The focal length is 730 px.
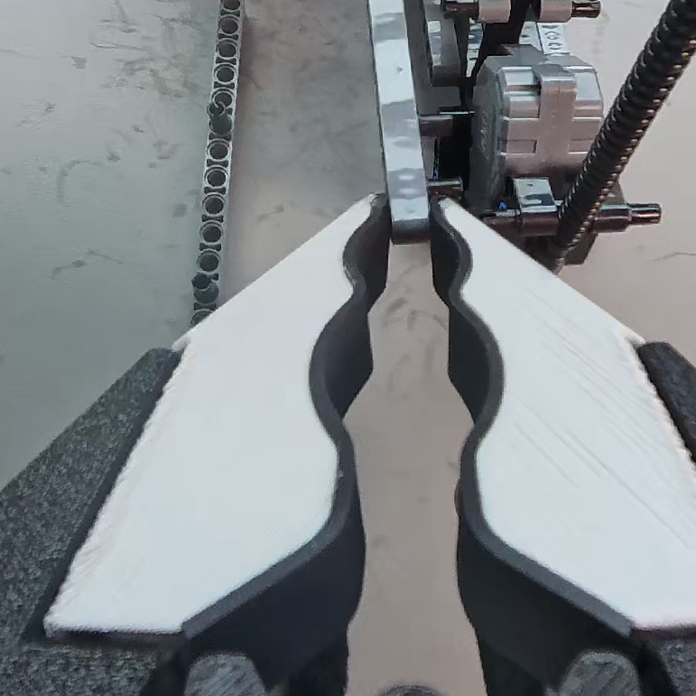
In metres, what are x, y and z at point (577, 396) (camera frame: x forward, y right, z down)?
(0.086, 0.028, 0.005)

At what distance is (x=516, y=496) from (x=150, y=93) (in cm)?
17.6

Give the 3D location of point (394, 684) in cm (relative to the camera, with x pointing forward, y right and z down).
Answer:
(17.8, 1.2, 7.7)

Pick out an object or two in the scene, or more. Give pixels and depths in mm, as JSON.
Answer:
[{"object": "black ribbed hose", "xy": [647, 86], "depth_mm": 107}, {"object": "beam", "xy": [394, 67], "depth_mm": 153}, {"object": "chassis", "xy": [525, 105], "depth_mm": 151}]

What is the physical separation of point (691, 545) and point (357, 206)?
78mm

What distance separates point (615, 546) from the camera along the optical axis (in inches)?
2.76

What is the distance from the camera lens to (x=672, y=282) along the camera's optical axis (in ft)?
0.659

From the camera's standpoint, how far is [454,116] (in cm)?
18.0

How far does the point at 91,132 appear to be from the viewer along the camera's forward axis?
20.5cm

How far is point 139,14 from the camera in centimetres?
21.4

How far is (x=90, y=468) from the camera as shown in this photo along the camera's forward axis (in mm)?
83

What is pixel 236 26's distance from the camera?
20.6cm

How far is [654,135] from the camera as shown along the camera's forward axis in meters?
0.211
